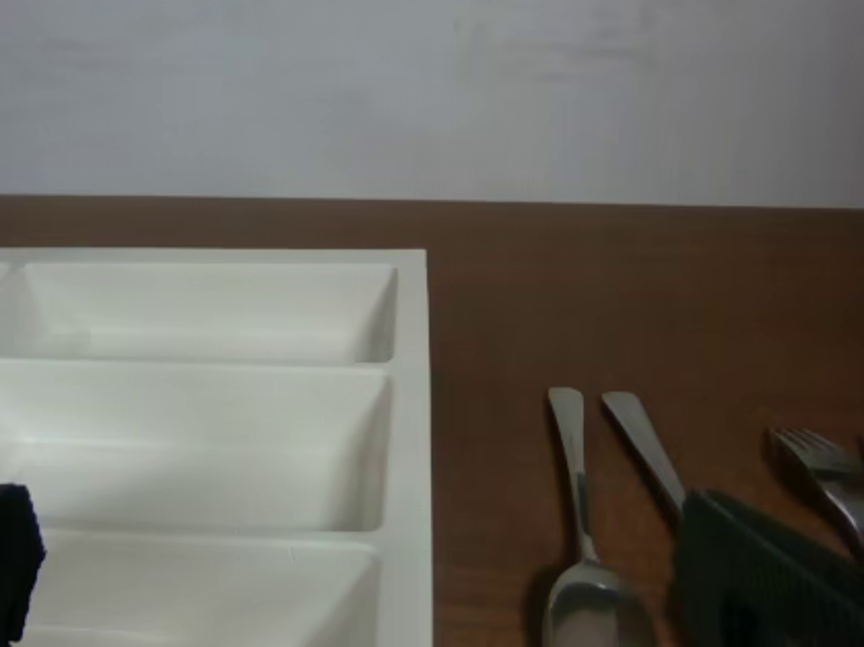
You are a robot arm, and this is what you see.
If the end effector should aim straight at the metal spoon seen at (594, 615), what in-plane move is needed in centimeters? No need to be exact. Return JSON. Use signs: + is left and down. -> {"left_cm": -10, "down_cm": 16}
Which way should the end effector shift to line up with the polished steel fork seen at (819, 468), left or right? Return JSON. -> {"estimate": "right"}
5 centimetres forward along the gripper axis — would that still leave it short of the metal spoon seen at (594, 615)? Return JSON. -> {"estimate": true}
